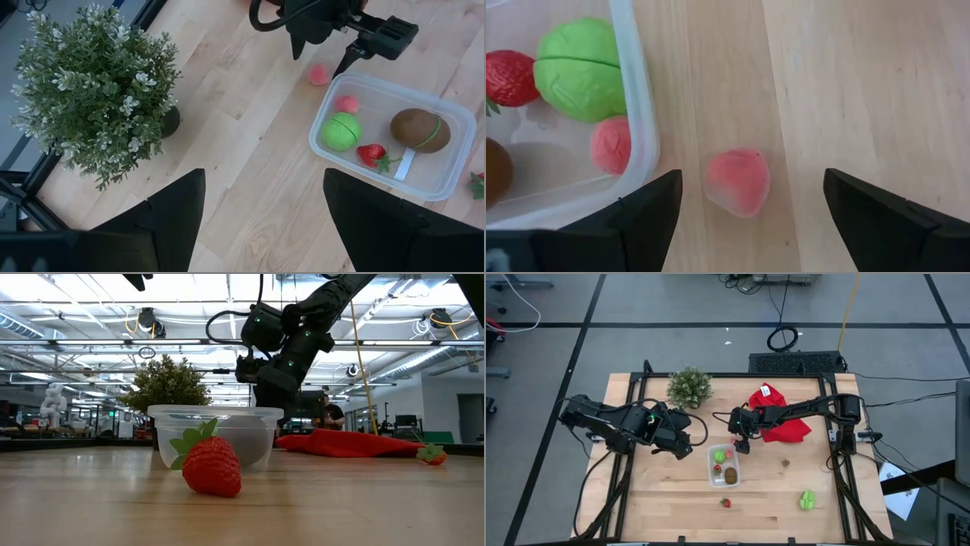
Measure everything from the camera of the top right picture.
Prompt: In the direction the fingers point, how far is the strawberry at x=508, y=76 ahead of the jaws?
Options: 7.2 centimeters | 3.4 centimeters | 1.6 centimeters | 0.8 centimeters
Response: 3.4 centimeters

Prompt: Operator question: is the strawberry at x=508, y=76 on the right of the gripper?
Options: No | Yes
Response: No

